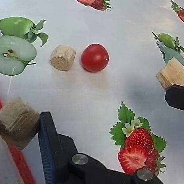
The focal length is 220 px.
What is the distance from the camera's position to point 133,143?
0.241 meters

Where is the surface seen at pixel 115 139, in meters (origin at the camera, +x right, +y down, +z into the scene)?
(0.028, 0.052, 0.234)

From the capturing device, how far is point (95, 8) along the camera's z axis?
13.24 inches

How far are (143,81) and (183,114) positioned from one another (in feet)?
0.265

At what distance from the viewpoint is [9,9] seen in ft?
0.866

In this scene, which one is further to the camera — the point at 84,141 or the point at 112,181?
the point at 84,141

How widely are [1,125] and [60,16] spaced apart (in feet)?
0.748

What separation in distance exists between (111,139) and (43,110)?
0.264 ft

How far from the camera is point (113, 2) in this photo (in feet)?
1.205

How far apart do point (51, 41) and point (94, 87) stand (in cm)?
8.0

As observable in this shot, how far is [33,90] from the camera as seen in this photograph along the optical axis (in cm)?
22.1

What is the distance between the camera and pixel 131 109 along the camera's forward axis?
26.3cm

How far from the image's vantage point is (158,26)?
1.279ft

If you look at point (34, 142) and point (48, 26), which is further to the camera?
point (48, 26)

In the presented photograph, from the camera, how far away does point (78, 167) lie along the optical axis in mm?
82

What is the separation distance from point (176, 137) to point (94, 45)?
0.537 ft

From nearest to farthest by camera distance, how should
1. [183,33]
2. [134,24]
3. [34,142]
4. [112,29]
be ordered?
[34,142], [112,29], [134,24], [183,33]

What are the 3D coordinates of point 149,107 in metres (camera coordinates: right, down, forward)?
(0.076, 0.021, 0.277)

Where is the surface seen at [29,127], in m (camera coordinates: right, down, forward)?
(-0.032, 0.019, 0.109)

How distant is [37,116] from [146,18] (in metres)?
0.336

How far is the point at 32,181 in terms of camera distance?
15.3 cm

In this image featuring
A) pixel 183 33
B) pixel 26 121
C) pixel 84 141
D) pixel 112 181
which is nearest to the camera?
pixel 112 181

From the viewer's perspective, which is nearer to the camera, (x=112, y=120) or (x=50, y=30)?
(x=112, y=120)
